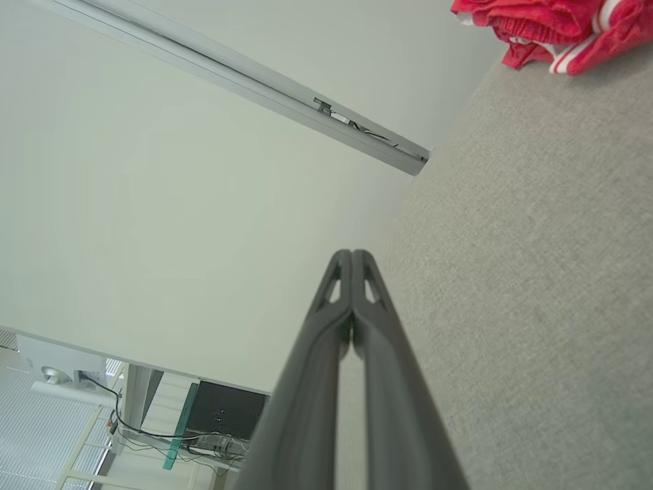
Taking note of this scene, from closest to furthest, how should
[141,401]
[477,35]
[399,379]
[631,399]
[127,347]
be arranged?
[399,379] → [631,399] → [477,35] → [127,347] → [141,401]

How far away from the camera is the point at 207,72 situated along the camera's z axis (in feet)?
2.050

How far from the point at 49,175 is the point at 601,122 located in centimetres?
97.5

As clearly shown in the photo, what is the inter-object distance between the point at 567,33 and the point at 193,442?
218.7 cm

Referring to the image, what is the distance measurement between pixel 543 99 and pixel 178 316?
1038 millimetres

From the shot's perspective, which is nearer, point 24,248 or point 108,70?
point 108,70

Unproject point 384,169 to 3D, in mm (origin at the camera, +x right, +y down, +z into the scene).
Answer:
(126, -165, 711)

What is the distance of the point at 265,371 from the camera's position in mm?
1180

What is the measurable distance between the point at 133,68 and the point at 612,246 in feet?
2.501

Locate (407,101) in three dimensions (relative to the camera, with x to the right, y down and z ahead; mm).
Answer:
(157, -279, 628)

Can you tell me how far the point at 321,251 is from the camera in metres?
0.852

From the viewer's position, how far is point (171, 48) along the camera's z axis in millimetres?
607

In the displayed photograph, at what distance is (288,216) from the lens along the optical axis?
2.623 feet

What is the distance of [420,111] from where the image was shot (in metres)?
0.637

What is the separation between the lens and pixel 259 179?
0.746 metres

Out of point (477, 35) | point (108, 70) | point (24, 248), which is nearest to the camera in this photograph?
point (477, 35)

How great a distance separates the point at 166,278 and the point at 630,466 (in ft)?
3.222

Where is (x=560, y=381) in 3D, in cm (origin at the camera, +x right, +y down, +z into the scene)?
(11.2, 6.5, 14.8)

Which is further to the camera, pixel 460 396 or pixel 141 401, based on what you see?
pixel 141 401

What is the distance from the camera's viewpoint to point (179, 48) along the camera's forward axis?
0.610m

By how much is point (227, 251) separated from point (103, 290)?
15.51 inches

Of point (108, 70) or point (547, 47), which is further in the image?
point (108, 70)

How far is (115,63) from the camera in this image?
0.626 metres
